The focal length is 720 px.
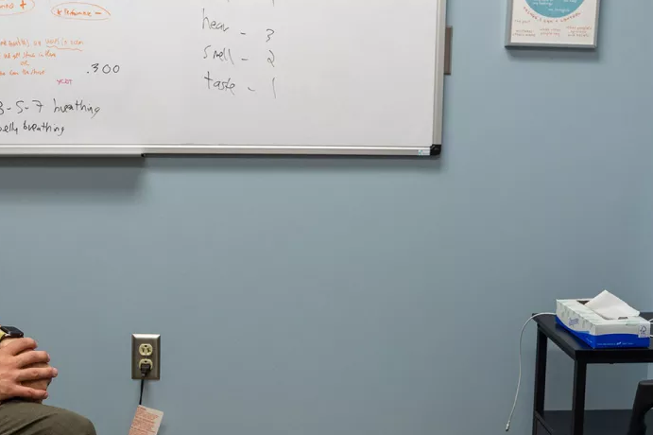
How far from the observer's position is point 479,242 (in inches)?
81.6

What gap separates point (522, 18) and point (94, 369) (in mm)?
1533

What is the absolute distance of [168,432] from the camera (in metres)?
2.05

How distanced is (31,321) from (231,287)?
572 millimetres

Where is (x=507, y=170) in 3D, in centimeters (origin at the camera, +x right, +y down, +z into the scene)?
(51, -13, 206)

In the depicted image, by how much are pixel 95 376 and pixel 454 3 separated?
1.44 m

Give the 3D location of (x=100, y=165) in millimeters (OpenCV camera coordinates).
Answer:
(-619, -144, 1953)

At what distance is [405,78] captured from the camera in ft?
6.49

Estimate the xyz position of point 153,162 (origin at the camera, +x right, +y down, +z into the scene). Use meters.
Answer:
(-0.48, -0.15, 1.96)

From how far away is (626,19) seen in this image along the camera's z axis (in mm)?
2024

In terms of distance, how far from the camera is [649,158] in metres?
2.09

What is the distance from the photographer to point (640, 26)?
203 cm

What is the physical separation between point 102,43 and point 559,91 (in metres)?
1.26

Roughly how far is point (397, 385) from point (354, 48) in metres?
0.96

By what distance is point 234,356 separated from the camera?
6.74 feet

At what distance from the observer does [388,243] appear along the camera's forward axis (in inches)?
80.7

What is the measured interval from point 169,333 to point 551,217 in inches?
44.5

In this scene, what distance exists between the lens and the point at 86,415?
204 cm
